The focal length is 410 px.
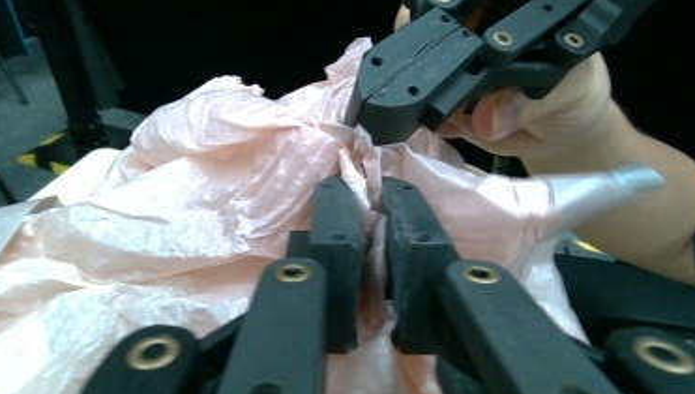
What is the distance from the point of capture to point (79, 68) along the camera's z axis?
140.8 cm

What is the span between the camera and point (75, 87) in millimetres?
1423

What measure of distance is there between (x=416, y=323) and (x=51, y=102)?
7.626 feet

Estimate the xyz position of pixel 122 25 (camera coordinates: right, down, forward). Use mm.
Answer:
(-770, -587, 1342)

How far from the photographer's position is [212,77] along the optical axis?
54.49 inches

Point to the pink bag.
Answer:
(216, 181)

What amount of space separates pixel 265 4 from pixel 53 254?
1159 mm

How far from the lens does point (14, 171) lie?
58.37 inches

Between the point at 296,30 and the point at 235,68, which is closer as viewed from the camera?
the point at 296,30

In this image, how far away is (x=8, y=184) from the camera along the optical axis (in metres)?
1.430

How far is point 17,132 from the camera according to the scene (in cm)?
166.1

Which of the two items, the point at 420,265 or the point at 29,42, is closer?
the point at 420,265

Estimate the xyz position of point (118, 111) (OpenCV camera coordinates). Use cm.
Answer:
(-97.5, -36.4, 168.0)

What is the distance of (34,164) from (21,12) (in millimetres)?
969

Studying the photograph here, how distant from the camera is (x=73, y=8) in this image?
1.322 meters

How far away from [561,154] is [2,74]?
264.8cm

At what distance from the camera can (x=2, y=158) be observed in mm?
1526
